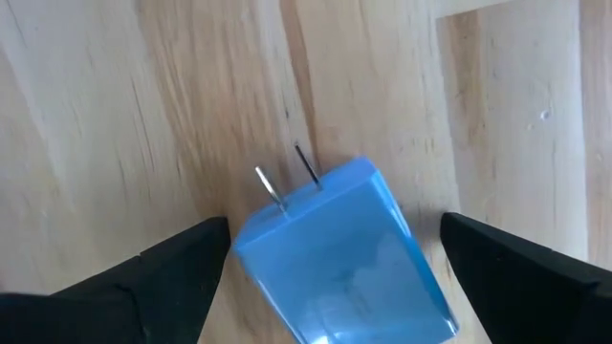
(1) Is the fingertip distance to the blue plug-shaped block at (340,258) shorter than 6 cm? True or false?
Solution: True.
